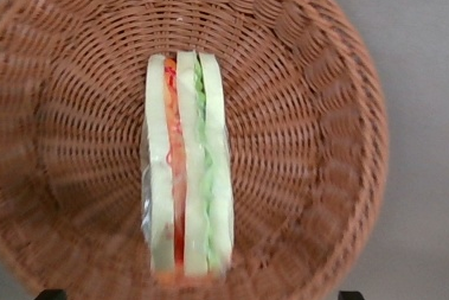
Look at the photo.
<question>How far forward, along the gripper's axis, is the basket at (332, 87) from the tips of the jaws? No need to be exact.</question>
<answer>0.16 m</answer>
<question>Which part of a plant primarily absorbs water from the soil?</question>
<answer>The roots primarily absorb water from the soil.</answer>
<question>Sideways and up-down adjustment to point the claw at the basket at (332, 87)? No need to be exact.</question>
<answer>0.08 m right, 0.07 m up</answer>
<question>Work out how much the end effector should move sideways and vertically to point at the sandwich at (187, 163). No need to be exact.</question>
<answer>0.02 m left, 0.03 m up</answer>
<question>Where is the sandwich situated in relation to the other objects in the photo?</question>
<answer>The sandwich is lying inside the wicker basket.</answer>
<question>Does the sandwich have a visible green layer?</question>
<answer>Yes, a green layer is visible in the sandwich.</answer>
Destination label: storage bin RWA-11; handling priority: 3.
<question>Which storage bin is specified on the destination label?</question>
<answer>Storage bin RWA-11.</answer>
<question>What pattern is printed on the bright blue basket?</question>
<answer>The basket is not bright blue; it is a brown woven one.</answer>
